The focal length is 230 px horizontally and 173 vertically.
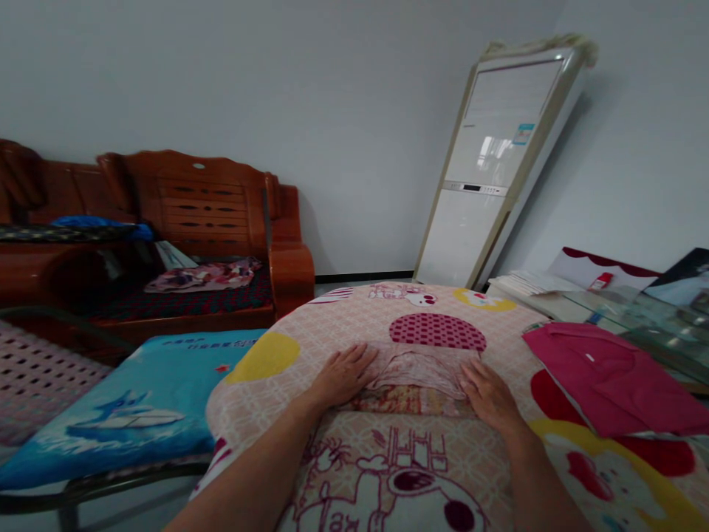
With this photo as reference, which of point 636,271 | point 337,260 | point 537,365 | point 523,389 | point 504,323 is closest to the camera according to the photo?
point 523,389

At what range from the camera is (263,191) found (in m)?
1.27

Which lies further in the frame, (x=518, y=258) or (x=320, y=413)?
(x=518, y=258)

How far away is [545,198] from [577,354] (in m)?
1.31

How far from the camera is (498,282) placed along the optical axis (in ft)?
3.71

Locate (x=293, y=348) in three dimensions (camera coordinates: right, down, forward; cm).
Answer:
(-12.7, 23.5, 52.6)

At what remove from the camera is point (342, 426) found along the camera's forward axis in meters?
0.35

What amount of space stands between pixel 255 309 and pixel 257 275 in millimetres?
302

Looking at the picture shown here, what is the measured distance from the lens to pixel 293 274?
3.097 ft

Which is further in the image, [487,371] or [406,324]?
[406,324]

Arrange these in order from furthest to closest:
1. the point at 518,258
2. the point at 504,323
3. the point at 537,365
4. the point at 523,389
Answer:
the point at 518,258, the point at 504,323, the point at 537,365, the point at 523,389

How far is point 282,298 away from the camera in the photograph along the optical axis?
954 mm

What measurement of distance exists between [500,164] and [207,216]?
176.0 centimetres

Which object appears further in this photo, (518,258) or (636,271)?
(518,258)

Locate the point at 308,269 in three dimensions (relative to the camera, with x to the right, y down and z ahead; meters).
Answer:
(-0.167, 0.021, 0.950)

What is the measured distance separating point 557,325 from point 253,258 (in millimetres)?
1371

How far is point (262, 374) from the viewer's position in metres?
0.46

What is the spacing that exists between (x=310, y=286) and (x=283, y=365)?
51.5 cm

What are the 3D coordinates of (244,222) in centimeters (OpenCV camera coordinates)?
(-53.0, -28.2, 130.7)

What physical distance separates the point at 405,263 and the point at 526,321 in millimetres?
1199

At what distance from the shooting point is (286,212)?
1.33 metres

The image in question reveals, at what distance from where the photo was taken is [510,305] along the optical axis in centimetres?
72.9

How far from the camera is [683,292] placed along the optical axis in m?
0.67
